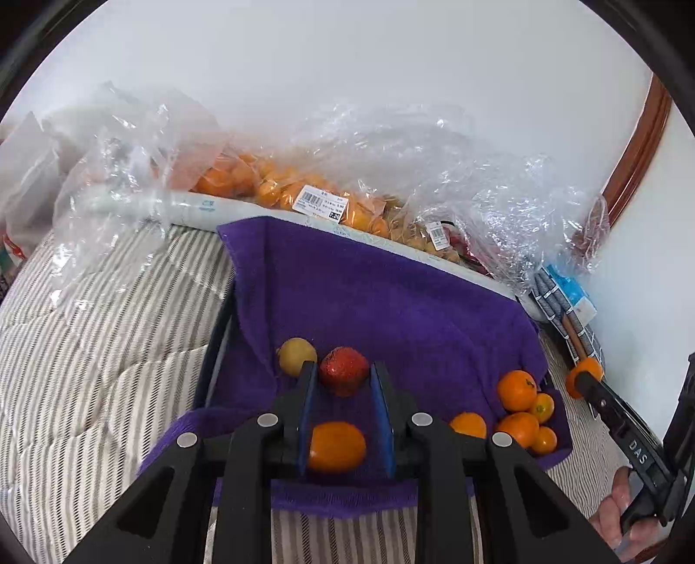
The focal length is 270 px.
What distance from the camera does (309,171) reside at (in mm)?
303

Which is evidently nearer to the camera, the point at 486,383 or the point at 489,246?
the point at 486,383

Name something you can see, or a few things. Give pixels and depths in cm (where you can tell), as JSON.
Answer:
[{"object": "yellow-green fruit", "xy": [296, 356]}, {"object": "orange", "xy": [337, 447], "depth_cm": 12.3}, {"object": "small red fruit", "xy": [344, 376], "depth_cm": 15.1}, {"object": "purple towel", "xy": [391, 295], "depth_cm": 25.6}]

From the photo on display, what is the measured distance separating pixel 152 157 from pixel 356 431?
25.3 centimetres

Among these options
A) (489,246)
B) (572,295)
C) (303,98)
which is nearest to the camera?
(303,98)

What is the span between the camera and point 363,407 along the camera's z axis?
0.172 m

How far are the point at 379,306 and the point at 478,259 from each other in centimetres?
17.7

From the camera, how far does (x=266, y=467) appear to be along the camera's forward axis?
0.062 m

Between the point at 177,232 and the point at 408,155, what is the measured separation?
0.299 meters

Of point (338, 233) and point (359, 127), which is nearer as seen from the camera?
point (338, 233)

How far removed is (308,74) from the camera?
0.809 ft

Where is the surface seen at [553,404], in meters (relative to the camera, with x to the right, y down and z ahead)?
(0.214, 0.106, 0.194)

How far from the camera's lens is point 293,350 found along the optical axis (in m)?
0.162

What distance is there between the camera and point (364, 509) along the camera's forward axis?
108mm

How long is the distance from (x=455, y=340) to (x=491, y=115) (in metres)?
0.351

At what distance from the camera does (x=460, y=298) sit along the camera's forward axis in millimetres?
279

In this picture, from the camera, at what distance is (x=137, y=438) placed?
106 mm

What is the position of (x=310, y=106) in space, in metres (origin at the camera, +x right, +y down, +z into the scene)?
(-0.042, -0.251, 0.276)
